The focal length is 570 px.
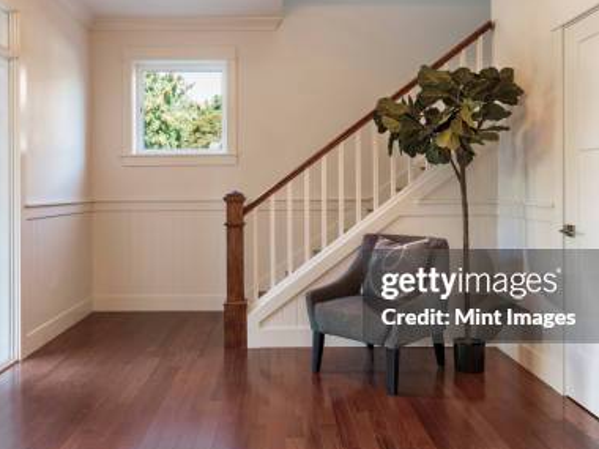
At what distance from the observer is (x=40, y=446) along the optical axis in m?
2.67

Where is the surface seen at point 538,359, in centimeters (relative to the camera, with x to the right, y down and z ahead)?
(150, 85, 373)

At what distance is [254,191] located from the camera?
5.51 meters

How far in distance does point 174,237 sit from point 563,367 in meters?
3.52

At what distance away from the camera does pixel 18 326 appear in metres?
3.90

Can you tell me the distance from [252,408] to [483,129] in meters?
2.25

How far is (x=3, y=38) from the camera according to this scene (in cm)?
367

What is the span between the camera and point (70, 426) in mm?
2906

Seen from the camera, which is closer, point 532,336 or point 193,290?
point 532,336

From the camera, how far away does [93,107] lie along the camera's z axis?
5.41 m

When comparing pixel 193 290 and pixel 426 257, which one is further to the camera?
pixel 193 290

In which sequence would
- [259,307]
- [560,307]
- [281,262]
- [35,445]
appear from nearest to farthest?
1. [35,445]
2. [560,307]
3. [259,307]
4. [281,262]

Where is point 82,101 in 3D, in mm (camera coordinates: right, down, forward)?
(-2010, -1140, 5151)

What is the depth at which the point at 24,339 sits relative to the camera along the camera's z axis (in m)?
3.99

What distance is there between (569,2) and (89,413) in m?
3.47

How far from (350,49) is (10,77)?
302 centimetres

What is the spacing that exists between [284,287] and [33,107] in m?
2.25

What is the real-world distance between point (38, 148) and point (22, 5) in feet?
3.31

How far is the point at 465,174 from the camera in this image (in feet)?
13.6

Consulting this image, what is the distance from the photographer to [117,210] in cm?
549

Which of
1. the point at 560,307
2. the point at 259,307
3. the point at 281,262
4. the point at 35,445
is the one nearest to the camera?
the point at 35,445

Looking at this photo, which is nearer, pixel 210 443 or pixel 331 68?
pixel 210 443

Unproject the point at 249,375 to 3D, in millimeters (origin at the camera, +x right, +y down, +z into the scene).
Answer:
(-321, 959, 3698)
